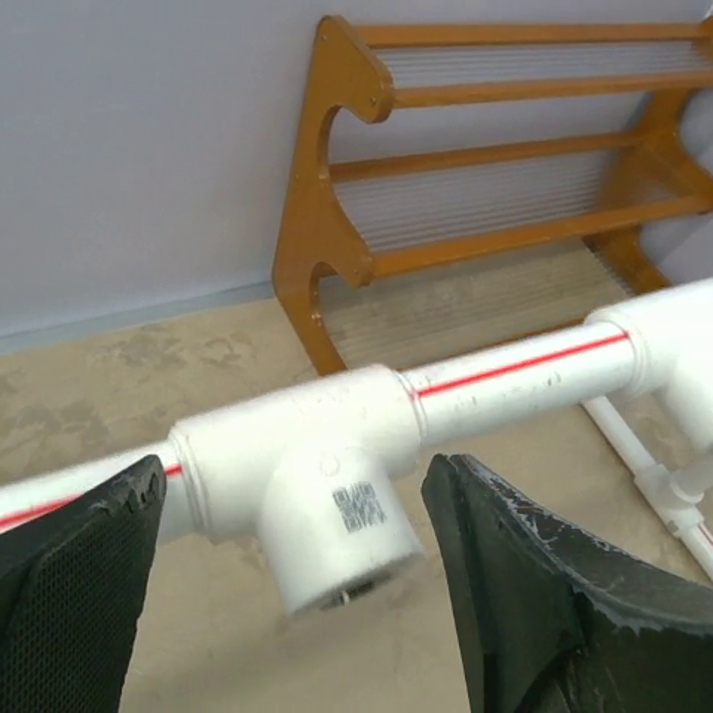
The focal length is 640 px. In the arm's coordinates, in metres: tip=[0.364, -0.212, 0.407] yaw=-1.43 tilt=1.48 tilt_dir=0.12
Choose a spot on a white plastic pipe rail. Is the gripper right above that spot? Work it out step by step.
White plastic pipe rail: pixel (284, 464)
Spot straight below the gripper: (306, 483)
Offset right in the picture ≈ -0.005 m
Offset up in the picture ≈ 0.006 m
Picture right, in the arm's axes = (cos(yaw), sin(yaw)) = (cos(-1.43), sin(-1.43)) = (0.140, -0.990)
Picture up, in the arm's axes = (-sin(yaw), cos(yaw)) = (0.990, 0.140)
Move = offset right * picture right + offset up * picture up = -0.005 * (0.140, -0.990) + 0.006 * (0.990, 0.140) = (0.005, 0.006) m
Target = tip + move = (0.364, -0.212) + (0.005, 0.006) = (0.369, -0.206) m
Length of the move = sqrt(0.005^2 + 0.006^2) = 0.008 m
Lined up (within 0.02 m)? 0.008 < 0.02, so yes
